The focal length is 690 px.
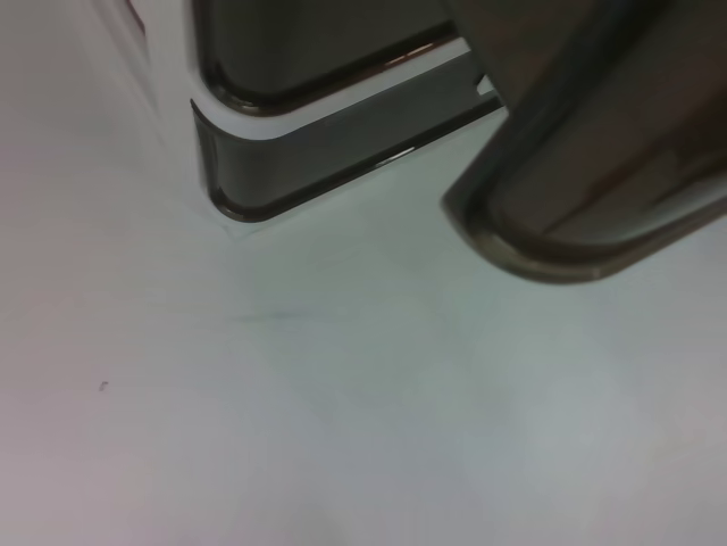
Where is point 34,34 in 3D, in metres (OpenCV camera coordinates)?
(-0.137, -0.103, 0.294)

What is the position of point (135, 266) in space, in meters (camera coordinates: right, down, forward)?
(-0.094, -0.006, 0.290)

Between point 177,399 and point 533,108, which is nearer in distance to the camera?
point 533,108

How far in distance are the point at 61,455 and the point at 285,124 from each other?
0.568 ft

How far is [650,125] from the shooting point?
0.220 feet

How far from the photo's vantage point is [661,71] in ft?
0.20

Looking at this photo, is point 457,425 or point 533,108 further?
point 457,425

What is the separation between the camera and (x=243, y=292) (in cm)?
29.3

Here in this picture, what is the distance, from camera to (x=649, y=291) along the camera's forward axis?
31.0cm

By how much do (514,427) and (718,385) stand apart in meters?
0.09

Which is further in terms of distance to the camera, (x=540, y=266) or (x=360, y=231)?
(x=360, y=231)

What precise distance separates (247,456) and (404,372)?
7.4cm

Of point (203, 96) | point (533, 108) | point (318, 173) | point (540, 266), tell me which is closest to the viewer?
point (533, 108)

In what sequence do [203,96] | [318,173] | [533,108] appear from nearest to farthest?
1. [533,108]
2. [203,96]
3. [318,173]

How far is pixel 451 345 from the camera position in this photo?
0.30 m

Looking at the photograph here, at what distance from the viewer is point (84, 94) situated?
29.4cm

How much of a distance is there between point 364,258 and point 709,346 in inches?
6.22

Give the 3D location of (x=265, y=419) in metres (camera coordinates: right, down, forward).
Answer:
(-0.041, 0.058, 0.290)

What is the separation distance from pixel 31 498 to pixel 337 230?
0.16m

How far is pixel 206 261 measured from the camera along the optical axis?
0.960 ft

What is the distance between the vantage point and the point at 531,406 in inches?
11.78

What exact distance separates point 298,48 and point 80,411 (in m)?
0.18

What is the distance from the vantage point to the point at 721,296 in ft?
1.03
